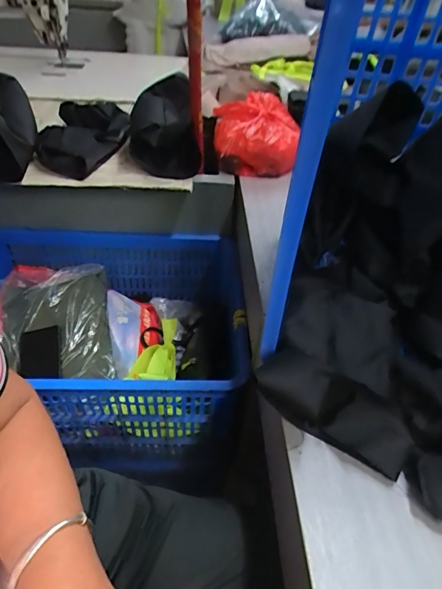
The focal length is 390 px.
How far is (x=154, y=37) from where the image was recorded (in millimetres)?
1785

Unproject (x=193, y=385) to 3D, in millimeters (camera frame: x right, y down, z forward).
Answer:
(-44, 144, 617)

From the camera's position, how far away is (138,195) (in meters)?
0.775

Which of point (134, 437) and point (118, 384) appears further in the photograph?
point (134, 437)

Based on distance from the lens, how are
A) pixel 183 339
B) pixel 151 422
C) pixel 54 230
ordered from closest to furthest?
1. pixel 151 422
2. pixel 54 230
3. pixel 183 339

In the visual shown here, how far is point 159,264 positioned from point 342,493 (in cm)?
69.2

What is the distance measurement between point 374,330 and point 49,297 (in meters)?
0.652

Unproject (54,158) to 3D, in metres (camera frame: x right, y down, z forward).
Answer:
(-0.338, -0.277, 0.796)

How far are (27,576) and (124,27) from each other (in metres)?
2.067

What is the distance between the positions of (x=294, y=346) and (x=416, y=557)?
0.716 ft

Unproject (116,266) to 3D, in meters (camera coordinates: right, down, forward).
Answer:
(-0.251, -0.067, 0.945)

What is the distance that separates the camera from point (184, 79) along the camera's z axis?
0.809 meters

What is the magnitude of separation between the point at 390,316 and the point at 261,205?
0.353 metres

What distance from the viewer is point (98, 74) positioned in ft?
4.059

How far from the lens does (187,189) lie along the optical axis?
0.768 meters

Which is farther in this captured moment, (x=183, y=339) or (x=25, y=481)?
(x=183, y=339)

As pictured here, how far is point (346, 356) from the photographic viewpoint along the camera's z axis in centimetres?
45.8

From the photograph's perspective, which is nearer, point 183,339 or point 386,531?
point 386,531

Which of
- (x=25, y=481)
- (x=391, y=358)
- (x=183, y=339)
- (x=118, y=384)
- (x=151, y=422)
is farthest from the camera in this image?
(x=183, y=339)

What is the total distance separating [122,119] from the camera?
0.919 metres

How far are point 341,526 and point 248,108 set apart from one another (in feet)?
2.691

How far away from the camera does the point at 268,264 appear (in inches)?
23.75

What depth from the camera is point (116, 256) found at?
0.928 m
